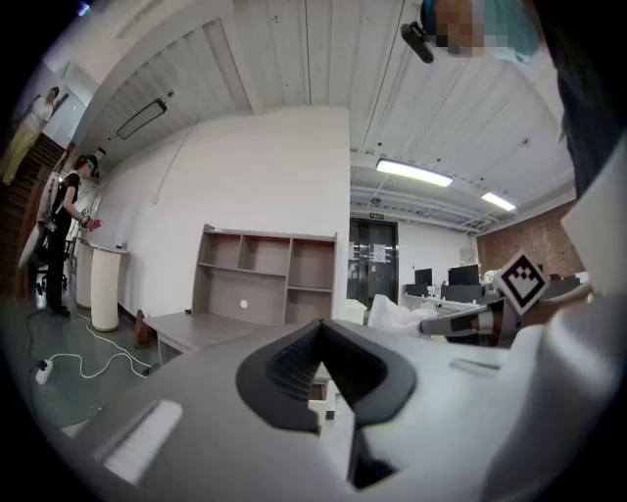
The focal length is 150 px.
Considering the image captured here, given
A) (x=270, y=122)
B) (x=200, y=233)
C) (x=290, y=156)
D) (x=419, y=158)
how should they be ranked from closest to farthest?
(x=200, y=233), (x=290, y=156), (x=270, y=122), (x=419, y=158)

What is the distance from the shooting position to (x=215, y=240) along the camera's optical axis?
0.954m

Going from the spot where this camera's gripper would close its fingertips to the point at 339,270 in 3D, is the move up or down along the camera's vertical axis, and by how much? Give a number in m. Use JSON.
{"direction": "down", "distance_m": 0.078}

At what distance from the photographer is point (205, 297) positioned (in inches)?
33.67

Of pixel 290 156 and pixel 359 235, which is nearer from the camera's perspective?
pixel 290 156

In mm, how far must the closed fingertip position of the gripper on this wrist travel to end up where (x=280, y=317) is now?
870

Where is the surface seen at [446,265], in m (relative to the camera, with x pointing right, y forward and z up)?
(3.759, 3.402, -0.457)

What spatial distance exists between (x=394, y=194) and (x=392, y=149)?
106.4 cm

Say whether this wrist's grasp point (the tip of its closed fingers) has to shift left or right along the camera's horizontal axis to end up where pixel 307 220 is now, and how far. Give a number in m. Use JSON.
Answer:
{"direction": "left", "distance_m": 0.063}

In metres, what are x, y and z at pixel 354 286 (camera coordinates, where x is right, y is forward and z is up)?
(0.923, 3.371, -0.889)

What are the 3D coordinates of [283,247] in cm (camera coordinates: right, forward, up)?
(-20.7, 95.0, 1.2)

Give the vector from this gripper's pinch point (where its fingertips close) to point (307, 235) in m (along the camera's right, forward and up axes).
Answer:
(-0.054, 0.716, 0.130)

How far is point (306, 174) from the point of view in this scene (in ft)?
3.489

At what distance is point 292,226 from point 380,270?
3112 mm

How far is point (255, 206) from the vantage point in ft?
3.339

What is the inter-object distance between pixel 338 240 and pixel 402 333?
780 millimetres

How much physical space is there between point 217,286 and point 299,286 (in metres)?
0.591

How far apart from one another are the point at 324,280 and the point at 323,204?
52.3 cm

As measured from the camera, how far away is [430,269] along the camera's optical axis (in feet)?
8.428

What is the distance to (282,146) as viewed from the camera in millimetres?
1139

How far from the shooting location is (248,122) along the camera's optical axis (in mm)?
1258

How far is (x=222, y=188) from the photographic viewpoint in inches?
41.97

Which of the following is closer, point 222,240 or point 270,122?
point 222,240

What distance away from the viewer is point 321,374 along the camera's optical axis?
41.5 cm

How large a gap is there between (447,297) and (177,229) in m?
3.549

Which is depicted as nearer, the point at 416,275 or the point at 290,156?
the point at 290,156

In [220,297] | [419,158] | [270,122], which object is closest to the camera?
[220,297]
